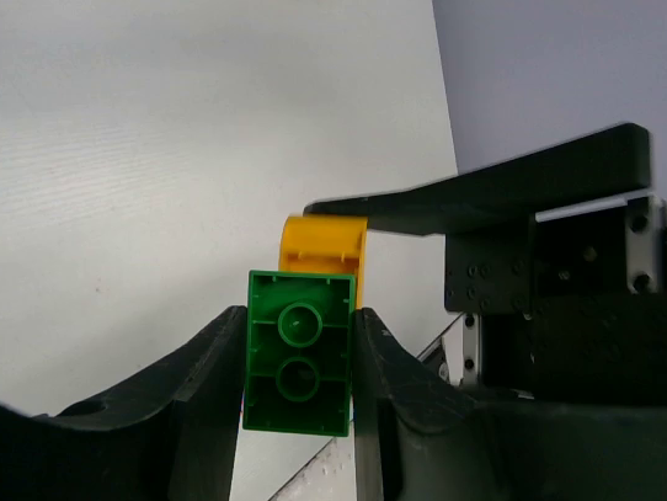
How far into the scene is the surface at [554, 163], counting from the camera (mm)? Maybe 170 mm.
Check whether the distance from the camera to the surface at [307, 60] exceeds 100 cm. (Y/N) N
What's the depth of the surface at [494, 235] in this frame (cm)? Around 21.1 cm.
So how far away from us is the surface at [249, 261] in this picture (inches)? It's about 17.6 in away.
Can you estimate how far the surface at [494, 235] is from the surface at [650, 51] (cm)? Looks like 58.3 cm.
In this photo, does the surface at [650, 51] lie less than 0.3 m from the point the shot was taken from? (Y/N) N
